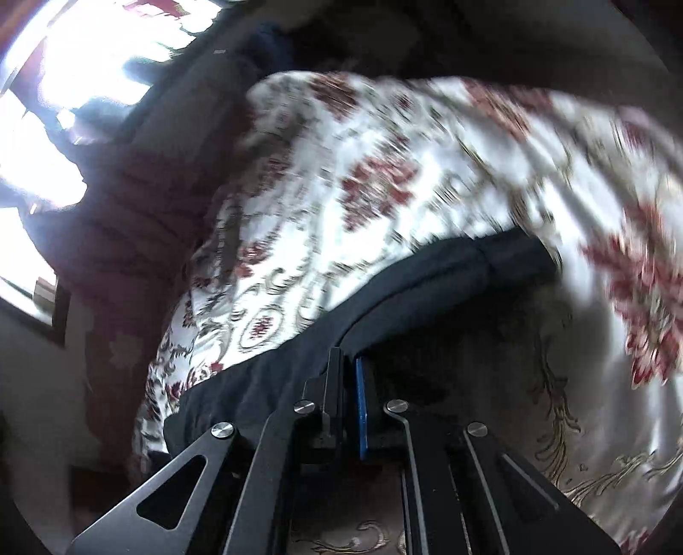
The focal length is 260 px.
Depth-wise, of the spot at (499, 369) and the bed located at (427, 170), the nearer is the spot at (499, 369).
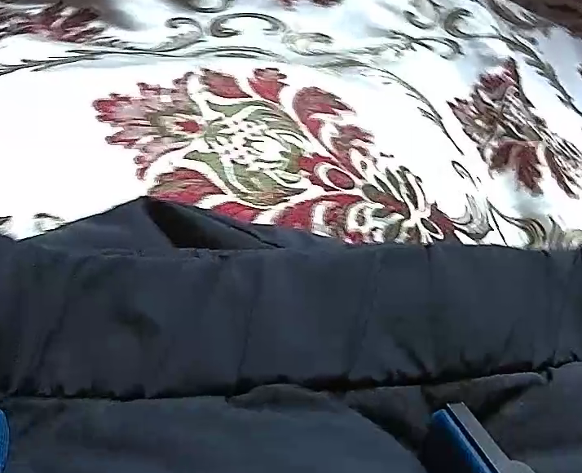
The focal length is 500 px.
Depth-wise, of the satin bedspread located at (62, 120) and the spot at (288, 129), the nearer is the satin bedspread located at (62, 120).
